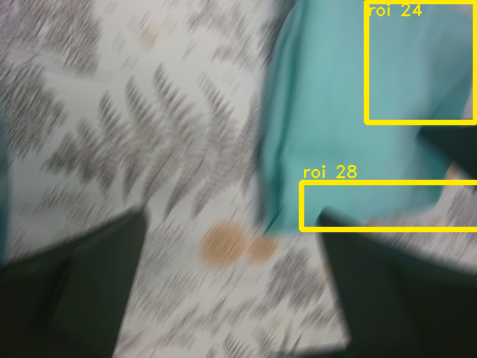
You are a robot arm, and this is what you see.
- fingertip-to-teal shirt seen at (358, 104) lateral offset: 10.4 centimetres to the right
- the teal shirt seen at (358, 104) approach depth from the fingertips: 12.2 centimetres
